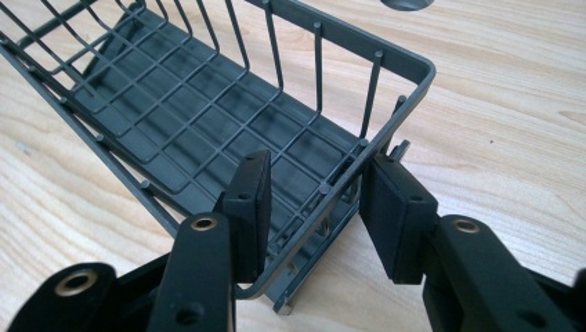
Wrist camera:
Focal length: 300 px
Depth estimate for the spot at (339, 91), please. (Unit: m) approx. 0.223m
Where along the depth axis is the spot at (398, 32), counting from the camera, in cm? approx. 24.5cm
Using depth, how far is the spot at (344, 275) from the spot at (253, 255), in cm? approx. 10.3cm
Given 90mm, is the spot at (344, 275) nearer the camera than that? no
